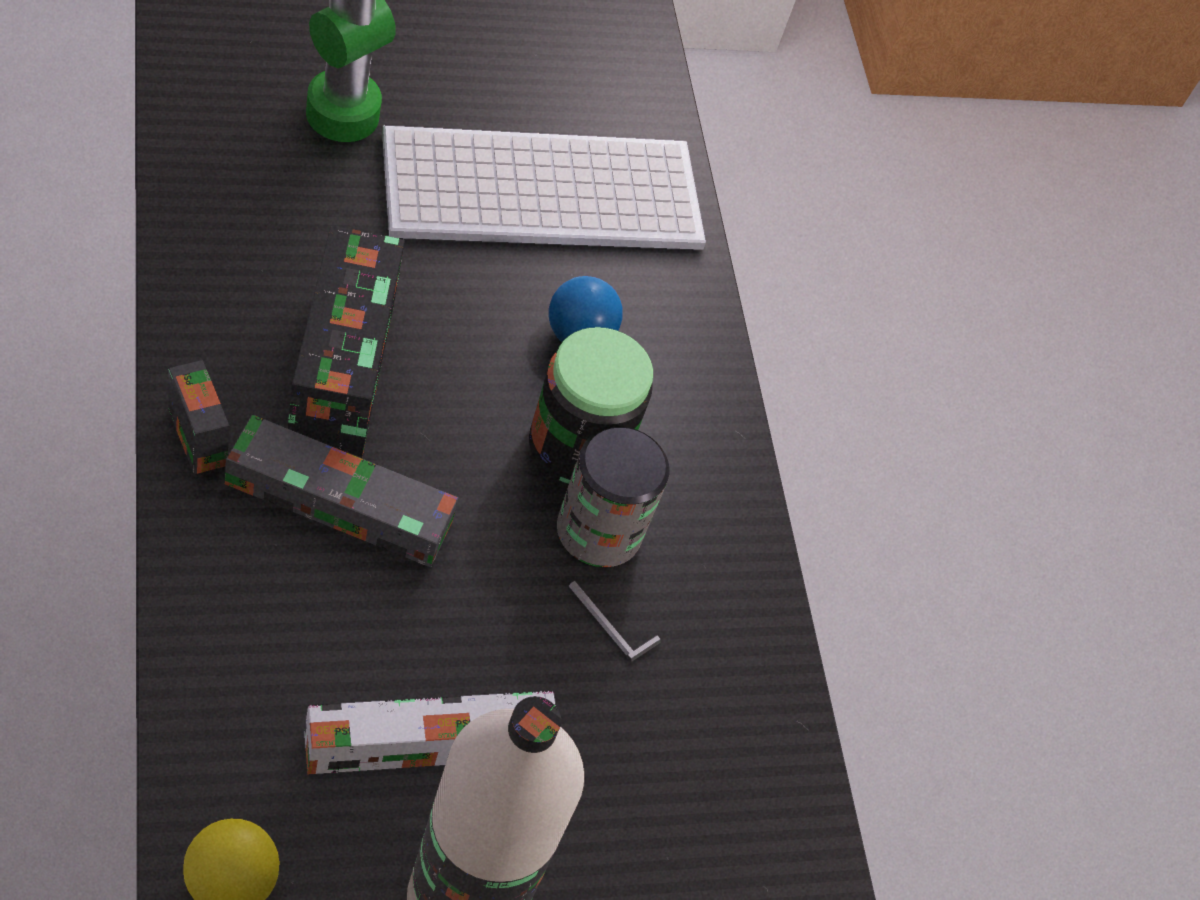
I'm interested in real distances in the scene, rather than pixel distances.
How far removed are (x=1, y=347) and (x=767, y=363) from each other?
1089 millimetres

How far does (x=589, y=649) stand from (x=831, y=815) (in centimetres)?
23.4

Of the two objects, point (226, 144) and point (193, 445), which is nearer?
point (193, 445)

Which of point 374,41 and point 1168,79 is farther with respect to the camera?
point 1168,79

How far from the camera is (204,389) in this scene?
1462 millimetres

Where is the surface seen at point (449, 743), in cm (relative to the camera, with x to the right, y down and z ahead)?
(-11.3, 22.0, 135.6)

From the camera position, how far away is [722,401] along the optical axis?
5.373 feet

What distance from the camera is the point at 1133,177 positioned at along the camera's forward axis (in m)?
3.079

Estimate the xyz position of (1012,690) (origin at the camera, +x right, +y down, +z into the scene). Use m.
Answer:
(0.563, 0.328, 2.463)

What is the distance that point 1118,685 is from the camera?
250.1cm

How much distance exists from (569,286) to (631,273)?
0.387ft

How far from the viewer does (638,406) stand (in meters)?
1.484

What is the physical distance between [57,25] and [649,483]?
5.733ft

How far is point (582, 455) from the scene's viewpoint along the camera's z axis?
1.442 m

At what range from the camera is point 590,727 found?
1432mm

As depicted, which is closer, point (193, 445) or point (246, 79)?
point (193, 445)

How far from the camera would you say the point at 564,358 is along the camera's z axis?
147.7cm
